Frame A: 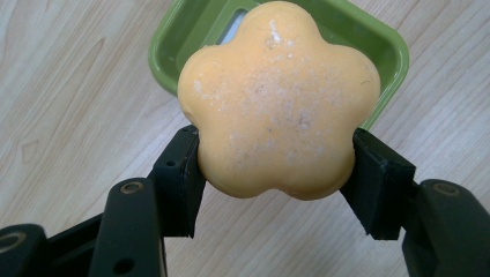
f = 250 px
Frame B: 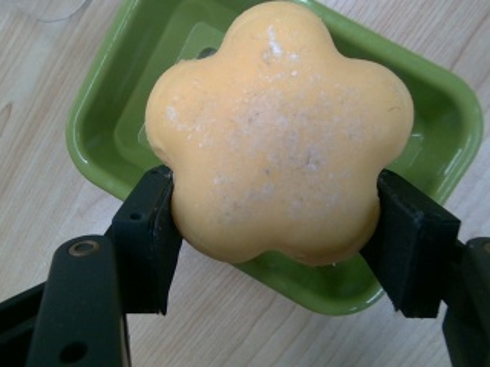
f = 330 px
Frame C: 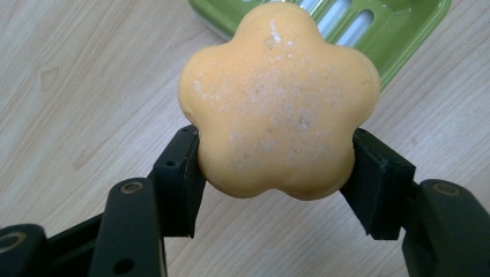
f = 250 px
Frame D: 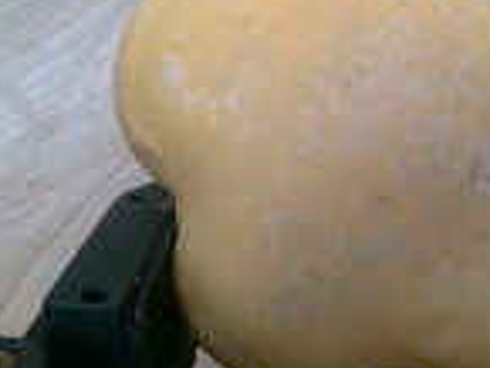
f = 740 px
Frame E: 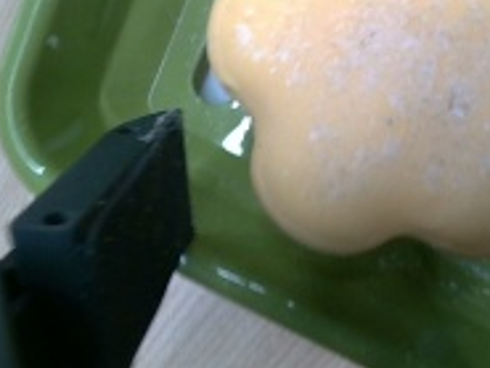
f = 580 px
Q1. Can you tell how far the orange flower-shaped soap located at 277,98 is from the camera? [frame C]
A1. Approx. 7.2 cm.

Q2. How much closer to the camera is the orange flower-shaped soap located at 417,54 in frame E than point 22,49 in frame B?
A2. 7.8 cm.

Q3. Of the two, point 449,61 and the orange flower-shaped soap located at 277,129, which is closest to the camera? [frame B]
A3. The orange flower-shaped soap located at 277,129.

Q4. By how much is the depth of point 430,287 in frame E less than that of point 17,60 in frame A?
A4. 6.4 cm.

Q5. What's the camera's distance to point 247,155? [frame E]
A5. Approx. 12.9 cm.

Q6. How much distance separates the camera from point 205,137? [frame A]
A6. Approx. 7.9 cm.

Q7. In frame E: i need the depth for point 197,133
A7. Approx. 13.4 cm.

